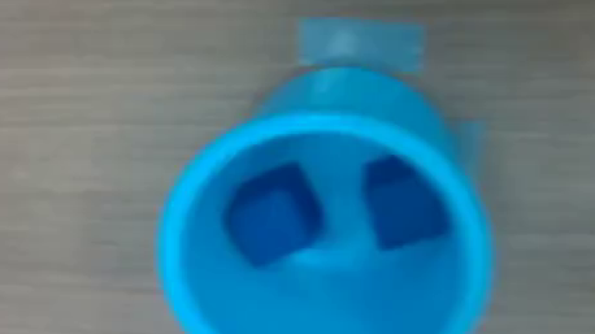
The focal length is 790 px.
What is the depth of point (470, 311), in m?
0.237
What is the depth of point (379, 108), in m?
0.235
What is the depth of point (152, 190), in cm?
31.6
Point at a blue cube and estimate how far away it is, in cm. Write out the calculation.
Position in the image: (272, 213)
Edge pixels: (230, 237), (315, 195)
Size in pixels = √((315 - 230)² + (237 - 195)²) = 95 px
Actual size ≈ 3.5 cm
Distance from the camera = focal length · actual size / size in pixels = 790 · 3.5 / 95 = 29.1 cm
